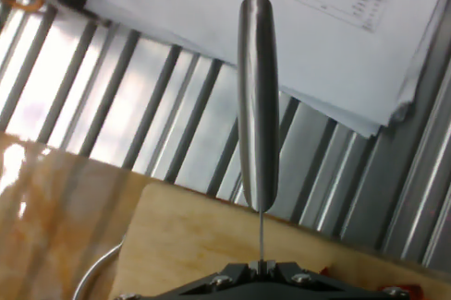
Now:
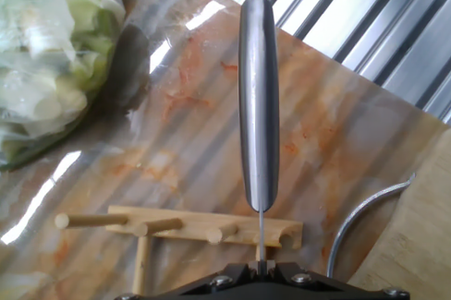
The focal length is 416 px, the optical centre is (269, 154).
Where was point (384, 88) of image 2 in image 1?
[91, 157]
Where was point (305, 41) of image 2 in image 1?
[8, 131]
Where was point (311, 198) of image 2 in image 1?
[46, 276]
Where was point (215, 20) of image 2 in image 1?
out of view
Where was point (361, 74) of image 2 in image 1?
[67, 149]
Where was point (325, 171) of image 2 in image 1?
[53, 248]
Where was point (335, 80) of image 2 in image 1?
[43, 161]
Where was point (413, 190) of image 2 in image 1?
[124, 249]
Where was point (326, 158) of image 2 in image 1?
[51, 236]
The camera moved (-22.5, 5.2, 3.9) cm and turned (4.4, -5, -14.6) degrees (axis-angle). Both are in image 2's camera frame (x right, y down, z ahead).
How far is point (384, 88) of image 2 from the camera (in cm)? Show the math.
Match in image 1: (91, 157)
Lens distortion: small
Corrected for the turn = (91, 157) rotated by (-4.4, 5, 14.6) degrees = (133, 149)
Parallax in x = 133 - 384 = -251 px
Pixels from centre = 133 - 269 = -136 px
Depth = (focal length * move right - pixels from centre * move ahead) / parallax = (416 * (-22.5) - (-136) * 3.9) / (-251) = (-9360 - (-530.4)) / (-251) = -8829.6 / (-251) = 35.2 cm
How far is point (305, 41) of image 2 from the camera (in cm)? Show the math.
Match in image 1: (8, 131)
Lens distortion: small
Corrected for the turn = (8, 131) rotated by (-4.4, 5, 14.6) degrees = (67, 106)
Parallax in x = 67 - 305 = -238 px
Pixels from centre = 67 - 269 = -202 px
Depth = (focal length * move right - pixels from centre * move ahead) / parallax = (416 * (-22.5) - (-202) * 3.9) / (-238) = (-9360 - (-787.8)) / (-238) = -8572.2 / (-238) = 36.0 cm
